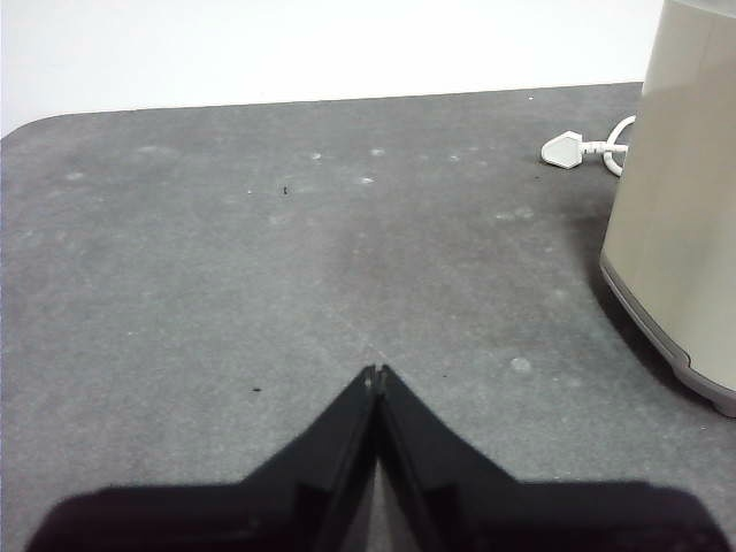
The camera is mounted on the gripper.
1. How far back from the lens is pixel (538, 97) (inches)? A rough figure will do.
Roughly 27 inches.
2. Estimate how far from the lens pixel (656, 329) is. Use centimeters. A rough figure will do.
Roughly 27 centimeters.
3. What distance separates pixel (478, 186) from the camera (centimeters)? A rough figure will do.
Roughly 48 centimeters.
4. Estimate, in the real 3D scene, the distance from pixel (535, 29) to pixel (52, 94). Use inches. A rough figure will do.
Roughly 26 inches.
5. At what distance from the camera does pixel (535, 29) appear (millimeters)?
Roughly 706 millimeters.
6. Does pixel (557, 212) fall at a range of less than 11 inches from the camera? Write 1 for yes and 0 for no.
0
